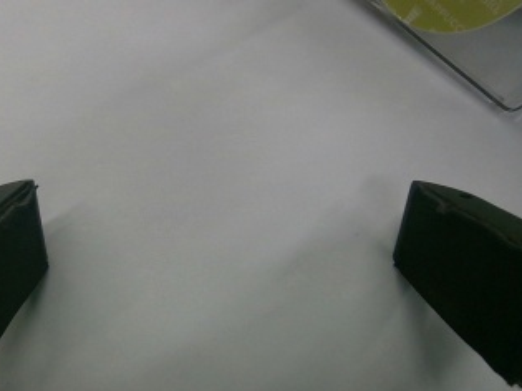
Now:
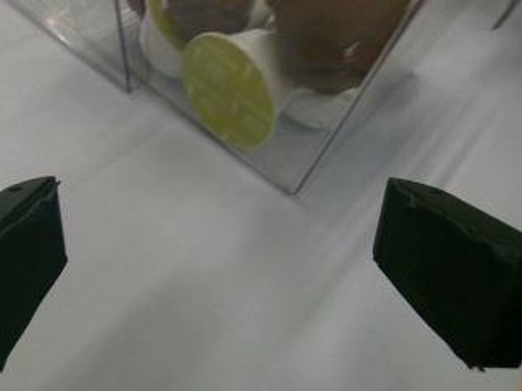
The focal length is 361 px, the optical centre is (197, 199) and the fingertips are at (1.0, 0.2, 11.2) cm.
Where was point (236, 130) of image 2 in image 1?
[442, 2]
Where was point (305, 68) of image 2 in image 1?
out of view
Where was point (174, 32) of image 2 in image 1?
out of view
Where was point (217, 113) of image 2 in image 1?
out of view
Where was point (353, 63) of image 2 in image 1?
out of view
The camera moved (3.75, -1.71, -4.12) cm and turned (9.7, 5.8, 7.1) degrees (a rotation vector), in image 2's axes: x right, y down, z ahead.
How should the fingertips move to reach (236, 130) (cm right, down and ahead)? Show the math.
Same point in image 1: (442, 2)
Lens distortion: small
With the camera's turn undone = (442, 2) rotated by (-9.7, -5.8, -7.1) degrees = (357, 61)
Parallax in x = 357 - 236 = 121 px
Pixels from centre = 357 - 197 = 160 px
Depth = (focal length * move right - pixels from centre * move ahead) / parallax = (361 * 3.75 - 160 * (-4.12)) / 121 = (1353.75 - (-659.2)) / 121 = 2012.95 / 121 = 16.6 cm
Right of the camera = (x - centre x) * depth / focal length = (236 - 197) * 16.6 / 361 = 1.8 cm
Down from the camera = (y - centre y) * depth / focal length = (130 - 199) * 16.6 / 361 = -3.2 cm
From the fingertips = (right, down, depth) - fingertips = (1.8, -3.2, 16.6) - (1.0, 0.2, 11.2) = (0.8, -3.4, 5.4) cm
Between the fingers? no
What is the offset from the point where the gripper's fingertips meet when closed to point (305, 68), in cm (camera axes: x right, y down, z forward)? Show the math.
Same point in image 1: out of view, so can't triangulate
Depth by eye: about 13.2 cm
Right of the camera = (x - centre x) * depth / focal length = (305 - 197) * 13.2 / 361 = 3.9 cm
Down from the camera = (y - centre y) * depth / focal length = (68 - 199) * 13.2 / 361 = -4.8 cm
From the fingertips = (right, down, depth) - fingertips = (3.9, -4.8, 13.2) - (1.0, 0.2, 11.2) = (2.9, -5.0, 2.0) cm
Between the fingers? no
